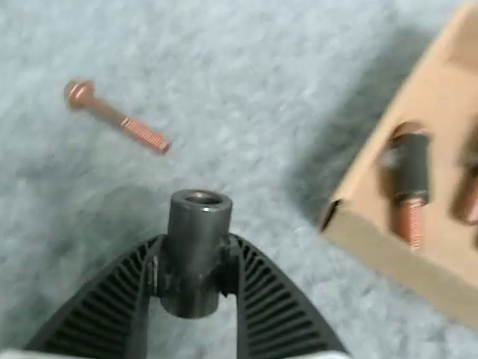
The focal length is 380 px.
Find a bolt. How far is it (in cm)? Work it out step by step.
Pixel: (115, 118)
Edge pixels: (65, 86), (169, 141)
Size in pixels = √((169 − 65)² + (141 − 86)²) = 118 px
Physical size ≈ 7.5 cm
Depth = focal length × physical size ÷ size in pixels = 380 × 7.5 ÷ 118 = 24.2 cm
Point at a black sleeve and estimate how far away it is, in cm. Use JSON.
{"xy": [198, 244], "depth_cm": 11.1}
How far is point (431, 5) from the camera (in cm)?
27.7
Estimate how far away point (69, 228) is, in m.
0.203
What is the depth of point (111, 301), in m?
0.092
